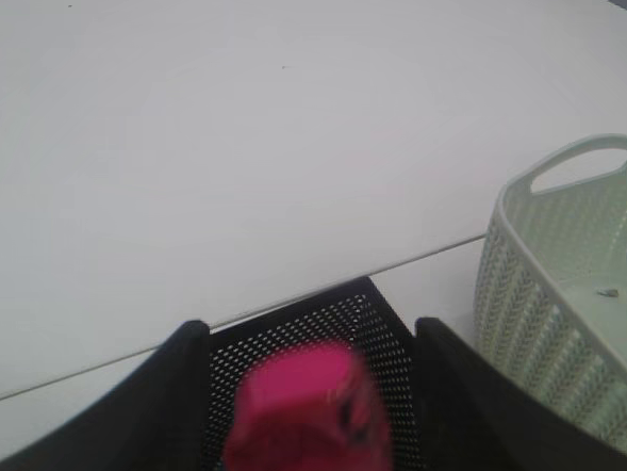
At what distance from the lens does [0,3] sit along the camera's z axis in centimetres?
54.4

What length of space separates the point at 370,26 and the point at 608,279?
0.38 metres

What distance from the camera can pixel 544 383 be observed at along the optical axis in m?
0.22

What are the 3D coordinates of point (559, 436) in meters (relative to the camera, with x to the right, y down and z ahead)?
(0.034, 0.028, 0.075)

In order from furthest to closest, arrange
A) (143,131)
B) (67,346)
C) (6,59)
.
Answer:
(6,59)
(143,131)
(67,346)

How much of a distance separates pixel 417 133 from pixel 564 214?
0.17 meters

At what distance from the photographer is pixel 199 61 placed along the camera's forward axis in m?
0.49

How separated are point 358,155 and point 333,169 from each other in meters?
0.03

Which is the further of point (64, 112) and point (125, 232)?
point (64, 112)

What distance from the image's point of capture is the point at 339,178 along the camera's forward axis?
38.2 centimetres

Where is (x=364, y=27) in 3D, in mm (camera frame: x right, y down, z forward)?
(56, -230, 574)

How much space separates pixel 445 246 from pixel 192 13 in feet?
1.31

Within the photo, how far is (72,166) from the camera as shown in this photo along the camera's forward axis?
1.205 feet

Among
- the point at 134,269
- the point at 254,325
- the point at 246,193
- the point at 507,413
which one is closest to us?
the point at 507,413

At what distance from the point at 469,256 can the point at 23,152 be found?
318 mm

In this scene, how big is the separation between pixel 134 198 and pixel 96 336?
4.28 inches

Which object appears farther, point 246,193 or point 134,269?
point 246,193

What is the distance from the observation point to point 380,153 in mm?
409

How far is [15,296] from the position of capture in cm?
28.6

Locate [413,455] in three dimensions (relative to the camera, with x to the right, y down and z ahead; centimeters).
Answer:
(3.2, 7.0, 17.1)

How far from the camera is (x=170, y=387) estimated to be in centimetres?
8.8

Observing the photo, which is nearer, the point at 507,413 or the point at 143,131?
the point at 507,413

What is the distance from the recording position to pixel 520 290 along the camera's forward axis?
22.0 cm
